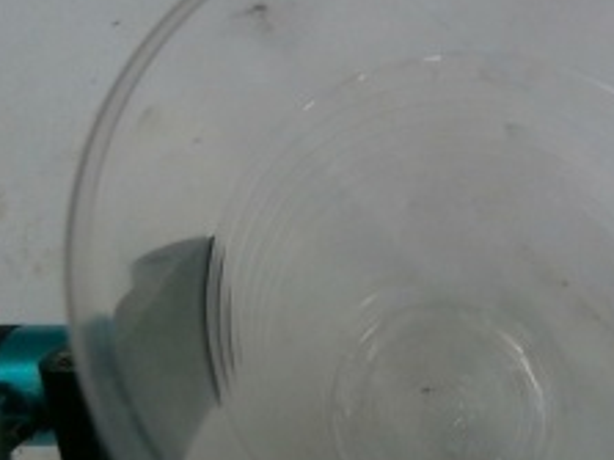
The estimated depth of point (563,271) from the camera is 0.137 m.
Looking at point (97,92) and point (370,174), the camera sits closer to point (370,174).
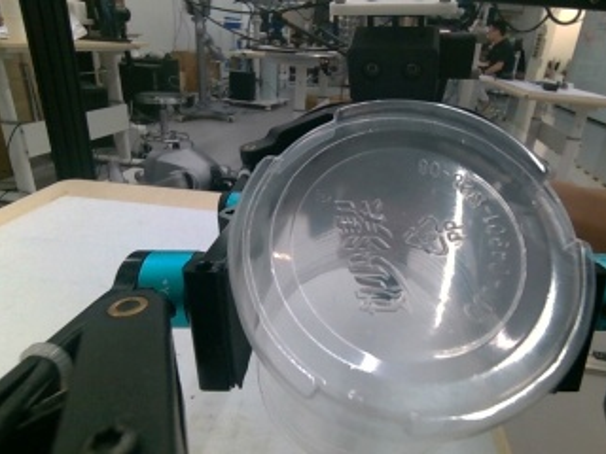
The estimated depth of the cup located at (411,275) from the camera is 0.081 m.
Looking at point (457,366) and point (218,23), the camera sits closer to point (457,366).
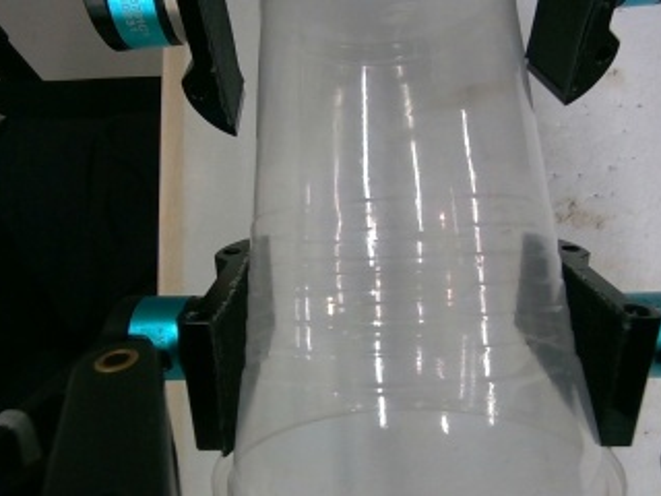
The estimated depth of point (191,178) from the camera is 0.212 m.
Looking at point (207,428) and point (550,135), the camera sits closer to point (207,428).
